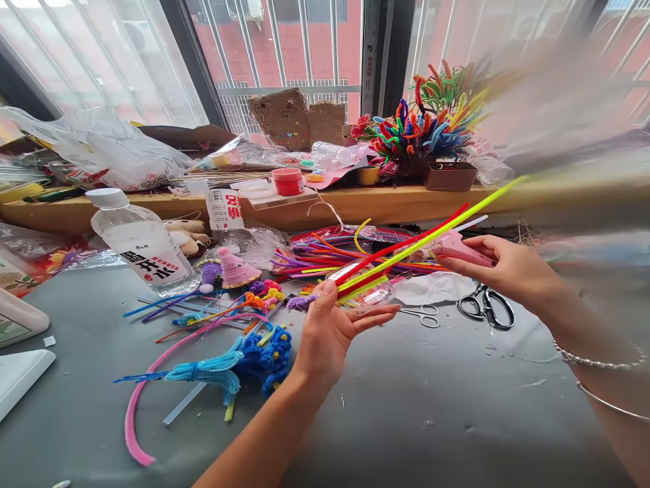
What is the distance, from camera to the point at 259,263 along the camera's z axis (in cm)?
41.1

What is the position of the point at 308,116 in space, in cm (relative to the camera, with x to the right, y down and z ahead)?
(-6.6, -71.5, 89.6)

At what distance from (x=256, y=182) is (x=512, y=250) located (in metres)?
0.488

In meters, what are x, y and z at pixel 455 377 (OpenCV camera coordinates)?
(0.150, 0.203, 0.238)

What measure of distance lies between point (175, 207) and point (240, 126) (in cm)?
71.9

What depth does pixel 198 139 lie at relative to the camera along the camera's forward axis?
0.763 meters

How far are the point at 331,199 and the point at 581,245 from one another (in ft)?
1.750

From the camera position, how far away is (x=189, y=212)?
52.9cm

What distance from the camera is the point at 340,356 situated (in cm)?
19.8

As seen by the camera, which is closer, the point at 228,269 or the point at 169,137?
the point at 228,269

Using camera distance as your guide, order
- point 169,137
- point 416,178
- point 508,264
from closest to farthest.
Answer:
point 508,264, point 416,178, point 169,137

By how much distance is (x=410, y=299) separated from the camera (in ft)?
1.108

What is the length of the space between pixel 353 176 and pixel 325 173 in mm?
128

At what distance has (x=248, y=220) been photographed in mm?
513

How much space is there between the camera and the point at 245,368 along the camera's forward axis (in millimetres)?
241

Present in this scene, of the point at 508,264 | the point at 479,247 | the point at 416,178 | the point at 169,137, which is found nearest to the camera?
the point at 508,264

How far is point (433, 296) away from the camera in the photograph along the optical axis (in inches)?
13.39

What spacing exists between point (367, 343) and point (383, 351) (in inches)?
0.92

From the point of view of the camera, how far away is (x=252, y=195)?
1.475 feet

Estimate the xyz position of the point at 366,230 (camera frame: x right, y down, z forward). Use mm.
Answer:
(96, -41, 481)

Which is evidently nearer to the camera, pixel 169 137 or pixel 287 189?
pixel 287 189

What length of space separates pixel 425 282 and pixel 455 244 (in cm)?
16.5
